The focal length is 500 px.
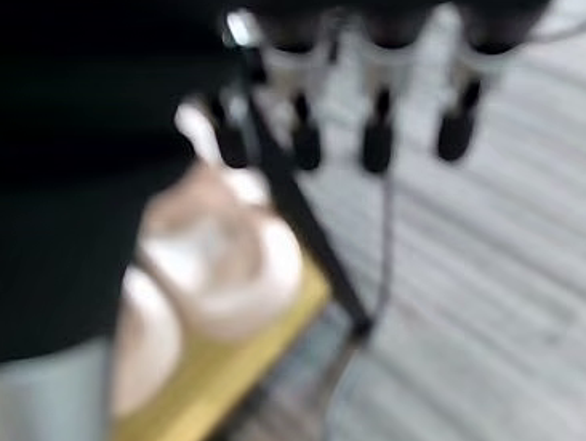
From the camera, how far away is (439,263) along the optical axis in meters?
0.681

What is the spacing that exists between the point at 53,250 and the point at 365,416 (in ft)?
1.973

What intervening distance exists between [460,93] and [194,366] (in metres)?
0.520

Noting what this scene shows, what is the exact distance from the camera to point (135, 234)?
0.071 meters

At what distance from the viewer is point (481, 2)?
0.083 meters

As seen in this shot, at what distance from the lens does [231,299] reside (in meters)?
0.315

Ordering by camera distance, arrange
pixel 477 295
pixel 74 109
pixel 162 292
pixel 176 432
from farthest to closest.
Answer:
pixel 477 295, pixel 176 432, pixel 162 292, pixel 74 109

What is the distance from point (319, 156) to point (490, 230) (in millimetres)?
593

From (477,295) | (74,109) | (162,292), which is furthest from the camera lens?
(477,295)

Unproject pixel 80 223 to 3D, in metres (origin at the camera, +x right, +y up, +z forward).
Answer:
(-0.025, -0.001, 0.063)

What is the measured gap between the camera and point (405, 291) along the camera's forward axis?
0.675 meters

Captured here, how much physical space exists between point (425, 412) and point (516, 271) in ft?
0.727

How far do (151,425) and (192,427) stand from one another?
2.00 inches

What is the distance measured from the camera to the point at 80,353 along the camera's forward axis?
7.4 centimetres

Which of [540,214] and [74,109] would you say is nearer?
[74,109]

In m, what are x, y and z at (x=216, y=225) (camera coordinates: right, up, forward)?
(-0.050, -0.004, 0.344)

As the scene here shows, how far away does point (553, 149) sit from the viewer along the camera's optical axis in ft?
2.375

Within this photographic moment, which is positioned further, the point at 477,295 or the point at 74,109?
the point at 477,295

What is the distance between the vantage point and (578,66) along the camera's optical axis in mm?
791

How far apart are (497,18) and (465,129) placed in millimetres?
49

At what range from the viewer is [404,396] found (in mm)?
601

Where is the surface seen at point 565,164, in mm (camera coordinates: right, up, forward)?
(397, 82, 705)
